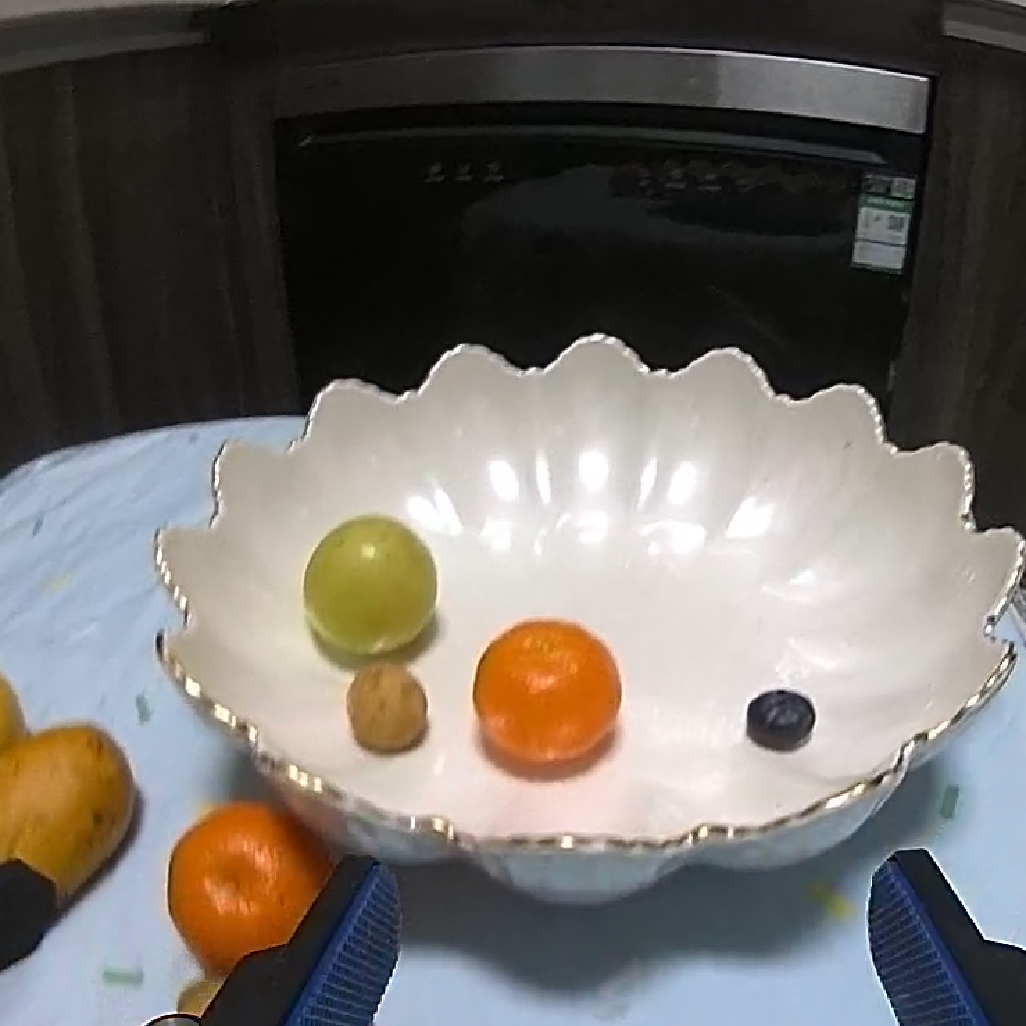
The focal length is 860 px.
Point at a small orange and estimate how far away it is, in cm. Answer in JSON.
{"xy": [547, 682], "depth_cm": 24.5}
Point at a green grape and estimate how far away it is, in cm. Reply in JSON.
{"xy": [369, 576], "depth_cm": 27.5}
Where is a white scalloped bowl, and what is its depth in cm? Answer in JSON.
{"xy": [740, 539], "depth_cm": 36.0}
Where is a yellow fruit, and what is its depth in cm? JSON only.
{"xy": [53, 801], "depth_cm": 20.6}
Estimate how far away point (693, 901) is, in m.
0.230
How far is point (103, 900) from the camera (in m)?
0.215
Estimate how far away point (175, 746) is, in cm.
26.8
